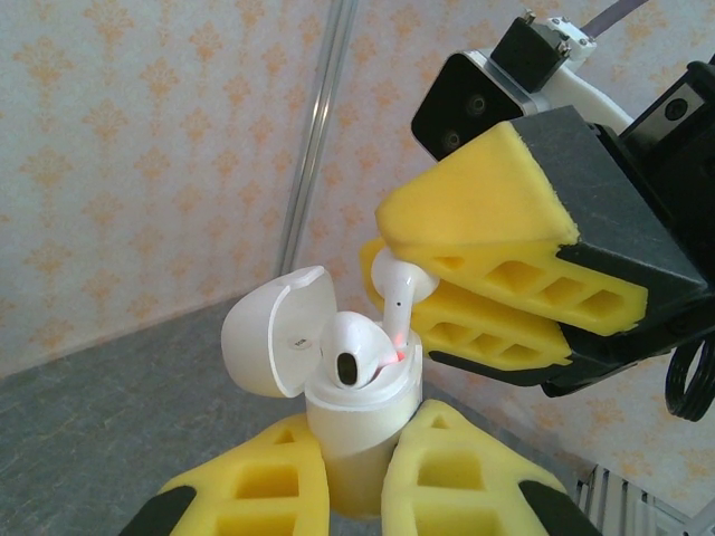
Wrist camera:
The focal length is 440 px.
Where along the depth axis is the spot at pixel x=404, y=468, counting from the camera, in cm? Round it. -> 6 cm
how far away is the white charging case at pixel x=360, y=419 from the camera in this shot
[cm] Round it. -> 7 cm
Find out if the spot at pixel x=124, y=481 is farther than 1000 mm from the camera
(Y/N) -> N
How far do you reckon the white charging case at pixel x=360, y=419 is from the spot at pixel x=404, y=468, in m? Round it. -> 0.01 m
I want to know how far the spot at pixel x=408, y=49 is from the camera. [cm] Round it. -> 78 cm
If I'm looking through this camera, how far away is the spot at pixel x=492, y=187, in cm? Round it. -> 9 cm
